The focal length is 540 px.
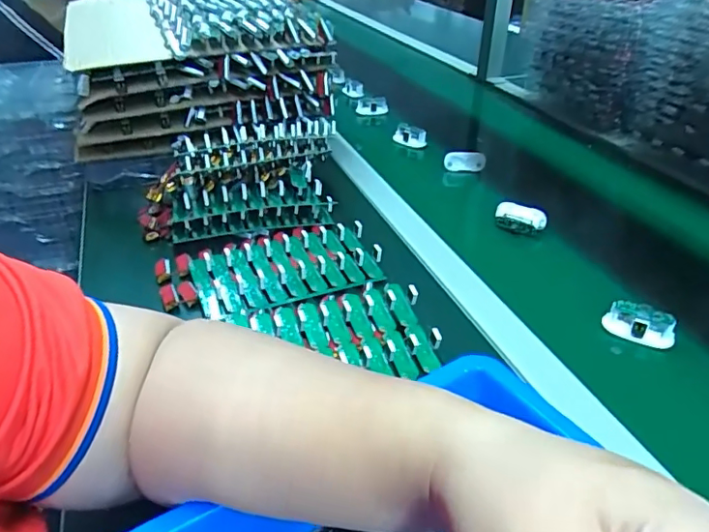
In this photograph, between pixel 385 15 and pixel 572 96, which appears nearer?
pixel 572 96

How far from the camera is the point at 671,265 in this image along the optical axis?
77.0 cm

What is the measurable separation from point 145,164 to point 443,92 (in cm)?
81.3

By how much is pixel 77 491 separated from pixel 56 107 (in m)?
0.996

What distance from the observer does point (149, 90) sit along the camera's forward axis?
678 millimetres

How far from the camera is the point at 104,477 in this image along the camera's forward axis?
0.924 feet

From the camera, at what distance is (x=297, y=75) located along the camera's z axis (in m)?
0.734

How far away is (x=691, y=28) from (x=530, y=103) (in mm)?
369

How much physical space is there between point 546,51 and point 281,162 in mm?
649

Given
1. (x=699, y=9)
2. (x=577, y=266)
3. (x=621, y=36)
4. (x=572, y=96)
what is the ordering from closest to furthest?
(x=577, y=266) → (x=699, y=9) → (x=621, y=36) → (x=572, y=96)

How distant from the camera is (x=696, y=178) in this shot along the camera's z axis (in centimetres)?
75.4

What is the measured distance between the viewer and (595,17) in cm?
92.6

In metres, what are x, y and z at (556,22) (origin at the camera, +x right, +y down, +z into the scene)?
(0.376, -0.453, 1.009)

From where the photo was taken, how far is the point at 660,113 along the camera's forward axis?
81.2 centimetres

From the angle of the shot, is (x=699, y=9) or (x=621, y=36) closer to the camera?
(x=699, y=9)

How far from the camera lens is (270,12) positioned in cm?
74.0

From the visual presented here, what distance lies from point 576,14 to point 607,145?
10.02 inches

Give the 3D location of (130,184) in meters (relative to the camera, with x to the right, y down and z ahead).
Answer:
(-0.311, -0.113, 0.747)

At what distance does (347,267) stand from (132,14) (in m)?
0.736

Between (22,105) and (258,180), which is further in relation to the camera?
(22,105)

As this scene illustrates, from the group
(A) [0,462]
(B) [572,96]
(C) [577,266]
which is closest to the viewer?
(A) [0,462]

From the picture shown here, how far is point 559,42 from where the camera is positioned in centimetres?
100.7

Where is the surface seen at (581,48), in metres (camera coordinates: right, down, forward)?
(0.406, -0.389, 0.970)
